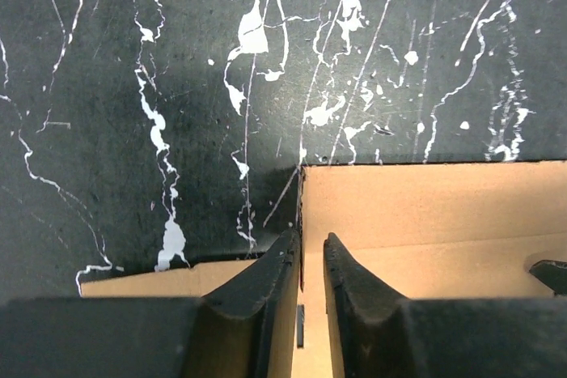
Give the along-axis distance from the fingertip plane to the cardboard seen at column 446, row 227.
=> about 0.035 meters
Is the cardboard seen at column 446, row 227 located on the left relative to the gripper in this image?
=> no
